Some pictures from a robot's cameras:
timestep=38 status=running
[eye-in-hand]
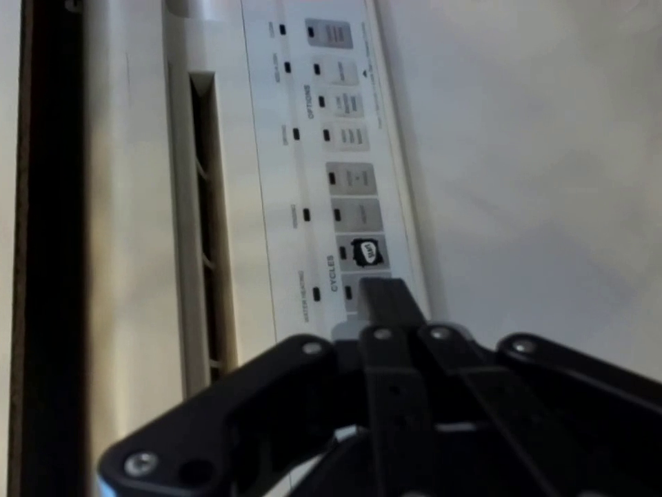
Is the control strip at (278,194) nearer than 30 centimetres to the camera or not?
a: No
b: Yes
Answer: b
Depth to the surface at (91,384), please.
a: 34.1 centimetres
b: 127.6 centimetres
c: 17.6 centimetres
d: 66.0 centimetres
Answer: c
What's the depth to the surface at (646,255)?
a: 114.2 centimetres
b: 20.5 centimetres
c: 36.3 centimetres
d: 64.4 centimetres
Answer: c
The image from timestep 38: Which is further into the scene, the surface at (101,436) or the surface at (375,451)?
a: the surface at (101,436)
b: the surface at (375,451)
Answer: a
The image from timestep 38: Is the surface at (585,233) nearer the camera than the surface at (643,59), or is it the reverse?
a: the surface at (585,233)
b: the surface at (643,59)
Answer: a
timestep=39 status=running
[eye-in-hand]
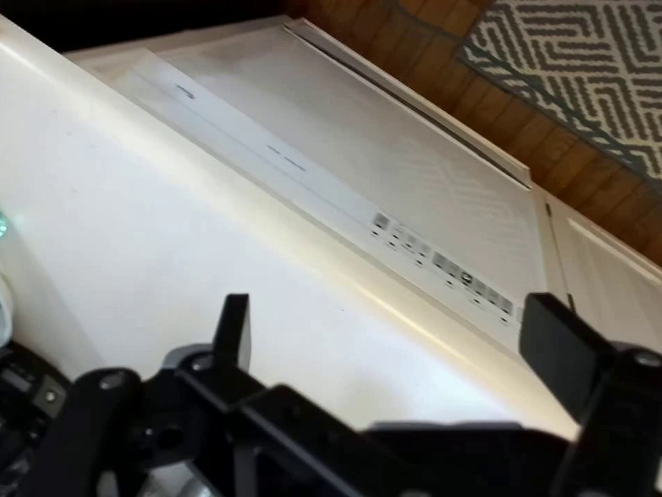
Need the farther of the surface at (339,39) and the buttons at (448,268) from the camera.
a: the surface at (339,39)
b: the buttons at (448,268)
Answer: a
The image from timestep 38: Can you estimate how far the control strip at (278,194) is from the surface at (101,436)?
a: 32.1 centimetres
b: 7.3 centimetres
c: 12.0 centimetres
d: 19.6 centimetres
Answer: c
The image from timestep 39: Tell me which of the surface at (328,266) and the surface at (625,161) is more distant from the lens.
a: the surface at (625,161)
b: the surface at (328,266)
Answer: a
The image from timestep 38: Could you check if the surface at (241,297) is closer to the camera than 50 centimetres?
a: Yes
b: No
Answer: a
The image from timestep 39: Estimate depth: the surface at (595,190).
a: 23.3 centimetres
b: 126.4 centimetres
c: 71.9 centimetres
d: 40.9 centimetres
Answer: b
